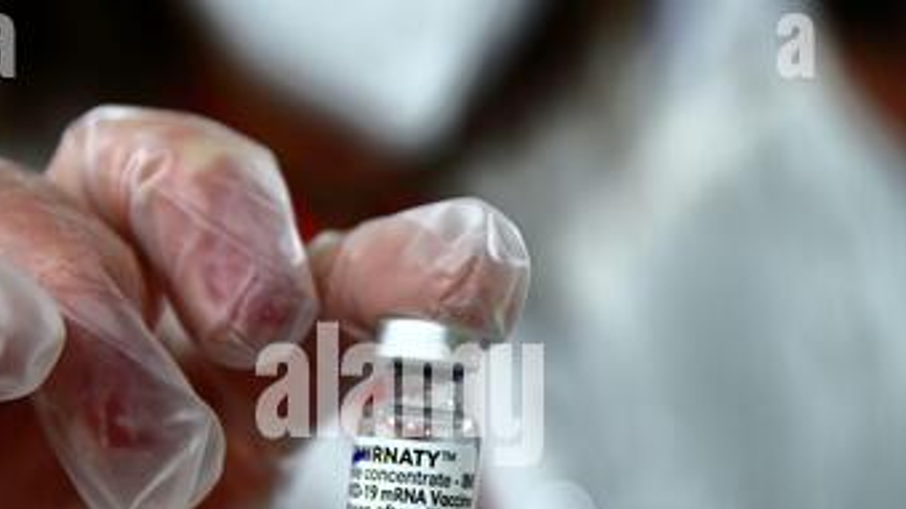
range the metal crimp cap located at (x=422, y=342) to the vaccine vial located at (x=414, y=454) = 1.5 centimeters
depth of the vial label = 25.9 centimeters
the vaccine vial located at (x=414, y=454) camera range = 25.9 centimeters
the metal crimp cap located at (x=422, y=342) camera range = 26.4 centimeters
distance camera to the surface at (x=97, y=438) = 26.2 centimeters
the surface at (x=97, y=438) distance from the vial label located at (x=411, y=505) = 4.1 centimeters
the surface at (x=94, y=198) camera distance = 28.9 centimeters
